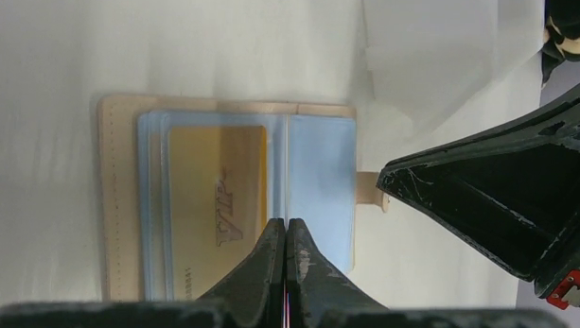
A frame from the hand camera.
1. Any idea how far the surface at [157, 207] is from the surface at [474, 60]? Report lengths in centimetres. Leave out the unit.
17.5
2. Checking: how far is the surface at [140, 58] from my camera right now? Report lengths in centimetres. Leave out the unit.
15.1
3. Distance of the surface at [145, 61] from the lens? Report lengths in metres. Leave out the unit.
0.153
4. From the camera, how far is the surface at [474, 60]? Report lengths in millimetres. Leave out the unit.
216
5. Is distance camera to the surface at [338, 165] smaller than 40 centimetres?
yes
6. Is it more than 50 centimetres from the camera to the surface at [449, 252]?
no
